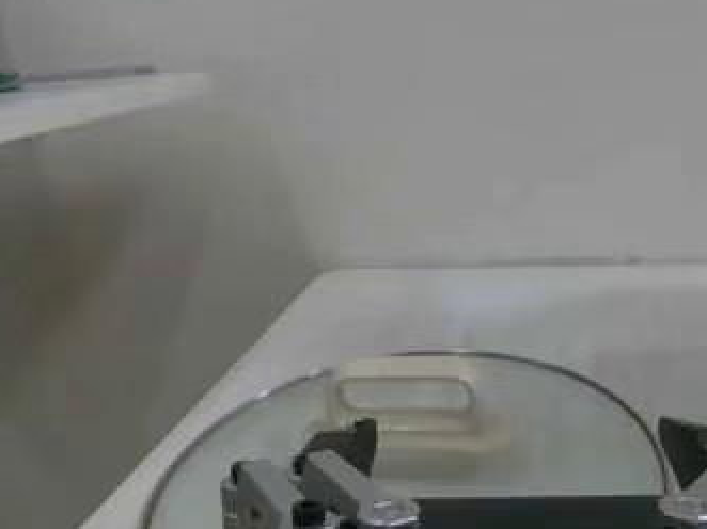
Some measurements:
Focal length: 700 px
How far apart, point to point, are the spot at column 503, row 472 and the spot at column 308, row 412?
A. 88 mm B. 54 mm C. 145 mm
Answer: C
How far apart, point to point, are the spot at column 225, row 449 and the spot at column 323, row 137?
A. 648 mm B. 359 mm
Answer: B
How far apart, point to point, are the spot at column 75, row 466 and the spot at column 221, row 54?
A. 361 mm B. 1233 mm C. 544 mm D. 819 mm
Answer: C
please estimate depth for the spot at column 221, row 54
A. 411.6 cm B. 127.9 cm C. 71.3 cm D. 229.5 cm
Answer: C
